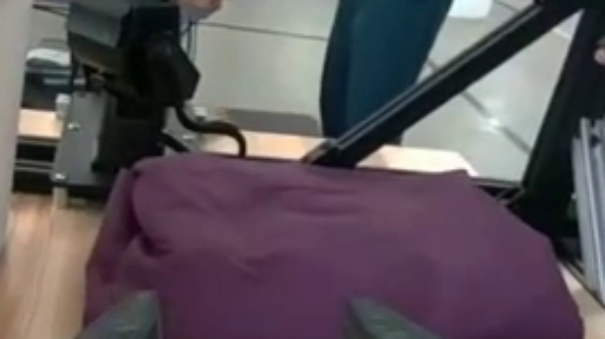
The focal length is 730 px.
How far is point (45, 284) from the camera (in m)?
0.49
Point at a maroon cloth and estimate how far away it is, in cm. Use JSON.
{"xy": [260, 241], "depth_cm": 45.3}
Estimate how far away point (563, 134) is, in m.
0.61
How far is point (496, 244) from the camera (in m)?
0.49
